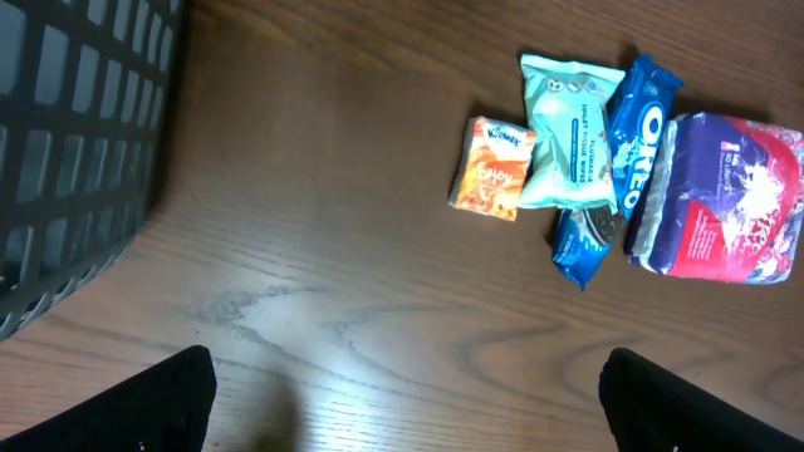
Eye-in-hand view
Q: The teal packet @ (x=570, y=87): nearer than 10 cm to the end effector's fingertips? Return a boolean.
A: False
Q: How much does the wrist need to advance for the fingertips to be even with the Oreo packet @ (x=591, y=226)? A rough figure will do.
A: 23 cm.
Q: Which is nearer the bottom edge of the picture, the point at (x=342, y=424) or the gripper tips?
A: The point at (x=342, y=424).
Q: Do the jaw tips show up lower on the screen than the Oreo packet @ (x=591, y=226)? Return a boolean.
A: True.
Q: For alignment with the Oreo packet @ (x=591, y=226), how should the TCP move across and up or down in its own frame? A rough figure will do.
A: 15 cm right and 7 cm down.
